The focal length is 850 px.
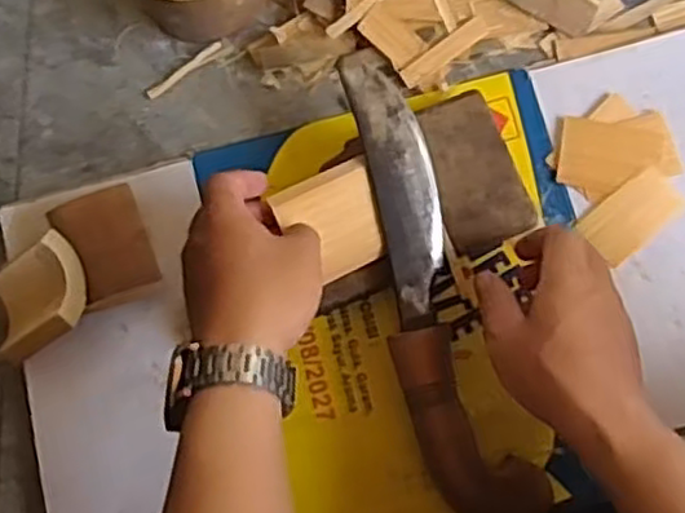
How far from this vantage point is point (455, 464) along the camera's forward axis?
1.774 ft

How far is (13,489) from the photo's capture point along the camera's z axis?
0.592 meters

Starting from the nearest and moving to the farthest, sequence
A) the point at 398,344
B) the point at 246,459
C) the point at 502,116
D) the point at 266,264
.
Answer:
the point at 246,459 < the point at 266,264 < the point at 398,344 < the point at 502,116

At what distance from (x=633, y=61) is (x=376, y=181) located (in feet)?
0.730

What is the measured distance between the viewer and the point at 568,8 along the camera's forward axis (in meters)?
0.616

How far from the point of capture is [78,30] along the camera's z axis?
25.98 inches

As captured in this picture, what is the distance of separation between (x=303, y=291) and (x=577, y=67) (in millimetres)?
294

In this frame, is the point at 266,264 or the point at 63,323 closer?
the point at 266,264

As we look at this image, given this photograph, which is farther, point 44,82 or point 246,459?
point 44,82

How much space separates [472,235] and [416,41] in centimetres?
15.4

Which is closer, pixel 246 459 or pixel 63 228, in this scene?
pixel 246 459

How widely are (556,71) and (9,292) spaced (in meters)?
0.419

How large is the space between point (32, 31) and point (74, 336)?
0.242 metres

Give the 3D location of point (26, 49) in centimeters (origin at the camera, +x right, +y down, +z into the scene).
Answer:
(-24.3, -16.0, 65.7)

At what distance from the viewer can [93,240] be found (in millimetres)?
570

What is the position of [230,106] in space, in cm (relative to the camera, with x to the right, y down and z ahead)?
(-8.5, -11.5, 64.6)

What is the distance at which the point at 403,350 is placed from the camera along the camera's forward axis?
0.548 metres

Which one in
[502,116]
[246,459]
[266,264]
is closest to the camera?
[246,459]

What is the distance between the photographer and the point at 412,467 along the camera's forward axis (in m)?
0.575

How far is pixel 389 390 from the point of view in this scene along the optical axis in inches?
22.93

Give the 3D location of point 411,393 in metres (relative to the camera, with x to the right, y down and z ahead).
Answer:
(0.045, 0.088, 0.544)

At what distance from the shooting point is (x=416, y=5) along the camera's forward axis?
61.2cm

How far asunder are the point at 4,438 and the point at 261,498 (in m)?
0.288
